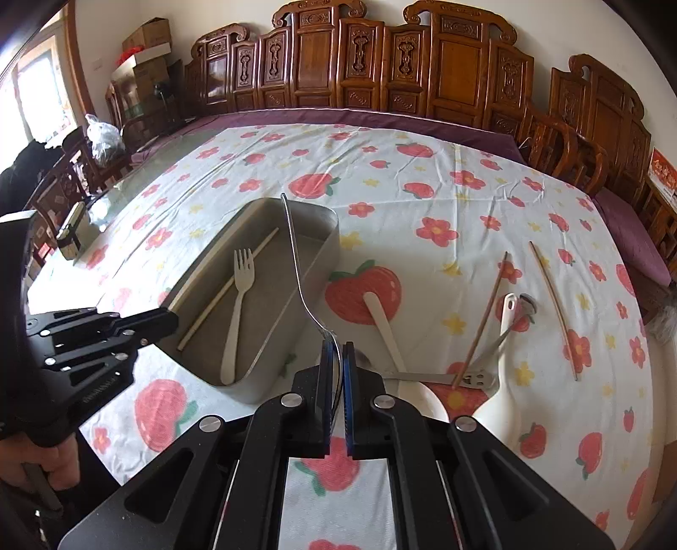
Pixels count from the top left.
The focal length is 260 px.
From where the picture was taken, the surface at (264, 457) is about two inches away.
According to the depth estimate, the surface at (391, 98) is thirty-eight inches from the camera.
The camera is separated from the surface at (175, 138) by twenty-nine inches.
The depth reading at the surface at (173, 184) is nineteen inches.
